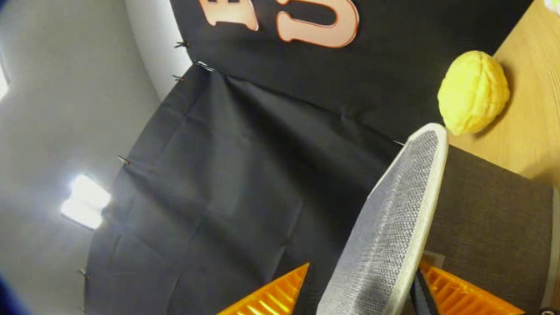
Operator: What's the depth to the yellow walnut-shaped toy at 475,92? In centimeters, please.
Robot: about 34.5 centimeters
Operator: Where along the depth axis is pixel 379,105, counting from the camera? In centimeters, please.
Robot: about 97.1 centimeters
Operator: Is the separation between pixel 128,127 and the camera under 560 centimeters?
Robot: yes
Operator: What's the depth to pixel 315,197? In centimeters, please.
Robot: about 100.3 centimeters
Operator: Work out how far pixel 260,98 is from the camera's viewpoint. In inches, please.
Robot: about 50.4 inches
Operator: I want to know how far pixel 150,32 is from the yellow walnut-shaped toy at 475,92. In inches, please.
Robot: about 105.8 inches
